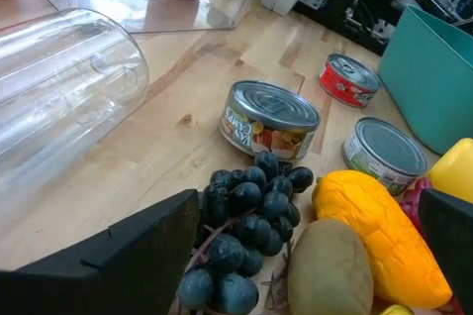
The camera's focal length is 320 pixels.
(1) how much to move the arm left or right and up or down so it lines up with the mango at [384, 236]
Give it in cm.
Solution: 5.6 cm right, then 7.2 cm down
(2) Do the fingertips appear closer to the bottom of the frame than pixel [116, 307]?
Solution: no
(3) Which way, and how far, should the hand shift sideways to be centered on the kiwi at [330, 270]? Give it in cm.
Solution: 1.5 cm right
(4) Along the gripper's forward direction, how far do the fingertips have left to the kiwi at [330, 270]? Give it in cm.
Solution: ~4.3 cm
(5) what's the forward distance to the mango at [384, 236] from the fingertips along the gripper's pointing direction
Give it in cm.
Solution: ~8.0 cm
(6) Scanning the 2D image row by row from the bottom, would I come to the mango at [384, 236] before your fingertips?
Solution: yes
